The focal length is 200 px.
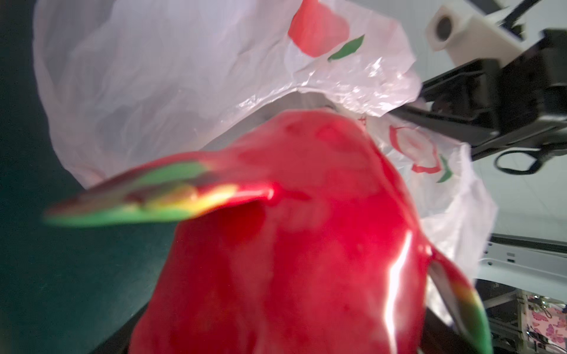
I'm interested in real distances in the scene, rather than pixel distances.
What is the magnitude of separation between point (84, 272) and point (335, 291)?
241 millimetres

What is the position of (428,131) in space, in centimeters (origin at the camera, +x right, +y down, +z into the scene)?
(12.2, -3.2, 16.5)

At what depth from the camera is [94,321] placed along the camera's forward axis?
183 millimetres

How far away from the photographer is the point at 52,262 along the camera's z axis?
17.1 cm

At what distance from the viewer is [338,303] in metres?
0.053

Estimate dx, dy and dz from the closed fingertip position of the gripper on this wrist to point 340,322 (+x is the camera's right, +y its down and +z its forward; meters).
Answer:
(0.016, -0.015, -0.042)

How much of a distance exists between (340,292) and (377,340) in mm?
15

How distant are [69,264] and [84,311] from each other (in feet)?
0.140

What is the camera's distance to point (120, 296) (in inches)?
7.70

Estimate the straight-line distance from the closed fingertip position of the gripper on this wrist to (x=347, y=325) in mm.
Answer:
48

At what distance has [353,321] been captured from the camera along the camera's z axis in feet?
0.171

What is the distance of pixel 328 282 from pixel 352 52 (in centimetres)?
12.4

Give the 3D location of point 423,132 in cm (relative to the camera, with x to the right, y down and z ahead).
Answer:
(11.8, -3.2, 16.4)

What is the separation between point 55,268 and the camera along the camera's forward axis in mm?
172

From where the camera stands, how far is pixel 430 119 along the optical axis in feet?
0.519

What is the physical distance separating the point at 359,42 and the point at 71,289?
0.297m

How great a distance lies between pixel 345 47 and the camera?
0.403 ft

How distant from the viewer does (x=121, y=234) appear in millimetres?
200

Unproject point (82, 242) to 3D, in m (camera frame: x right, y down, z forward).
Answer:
(-0.184, 0.060, 0.183)
